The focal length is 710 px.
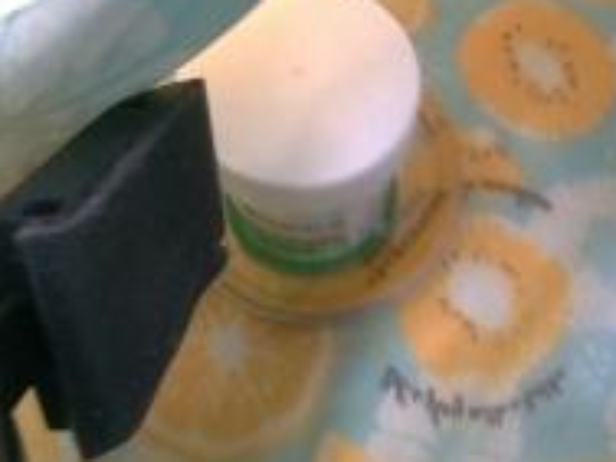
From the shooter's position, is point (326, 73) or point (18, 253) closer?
point (18, 253)

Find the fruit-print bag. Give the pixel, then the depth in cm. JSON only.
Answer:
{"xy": [588, 342], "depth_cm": 17.6}

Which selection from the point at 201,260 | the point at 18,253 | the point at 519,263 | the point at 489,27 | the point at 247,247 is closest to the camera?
the point at 18,253

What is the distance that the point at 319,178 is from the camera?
0.114m

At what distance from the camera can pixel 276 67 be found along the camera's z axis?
11.9cm

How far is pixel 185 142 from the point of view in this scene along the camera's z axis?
0.309 ft

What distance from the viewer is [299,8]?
4.83 inches

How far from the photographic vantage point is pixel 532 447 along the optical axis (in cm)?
16.9

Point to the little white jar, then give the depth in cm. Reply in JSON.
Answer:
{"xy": [309, 135], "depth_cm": 11.6}

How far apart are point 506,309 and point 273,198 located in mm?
89

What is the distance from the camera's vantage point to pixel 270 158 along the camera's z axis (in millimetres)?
115

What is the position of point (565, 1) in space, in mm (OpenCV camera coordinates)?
(81, -72, 211)

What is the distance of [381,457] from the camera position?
6.78 inches

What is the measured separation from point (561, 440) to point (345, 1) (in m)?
0.116

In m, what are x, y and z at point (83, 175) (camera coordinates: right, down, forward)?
(-0.023, -0.006, 0.081)

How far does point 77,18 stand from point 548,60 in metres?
0.160

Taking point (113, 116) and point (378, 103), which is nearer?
point (113, 116)

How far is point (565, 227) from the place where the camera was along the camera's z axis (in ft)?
0.615
